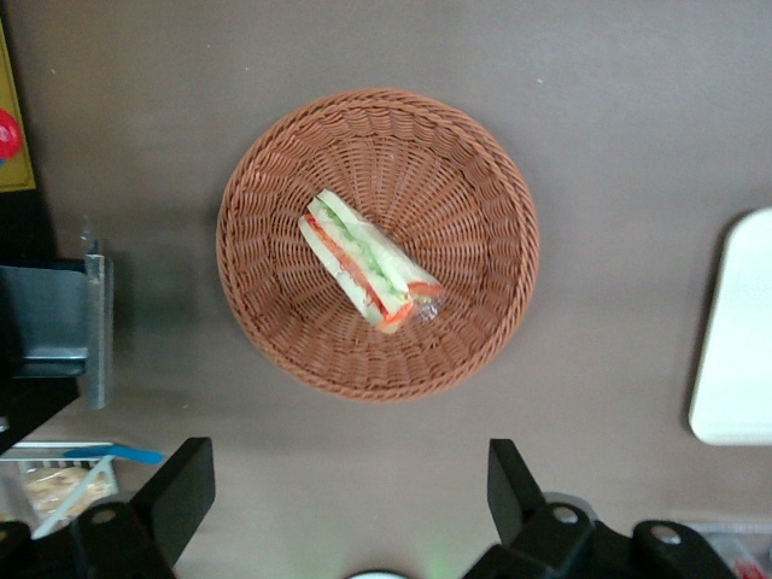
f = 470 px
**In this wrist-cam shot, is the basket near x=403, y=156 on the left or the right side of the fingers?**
right

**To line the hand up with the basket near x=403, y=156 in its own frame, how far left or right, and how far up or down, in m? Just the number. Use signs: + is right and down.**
0.027, -0.135

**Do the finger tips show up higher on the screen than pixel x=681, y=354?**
no

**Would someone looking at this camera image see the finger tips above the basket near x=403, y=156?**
no

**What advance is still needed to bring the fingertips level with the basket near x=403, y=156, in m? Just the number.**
0.296

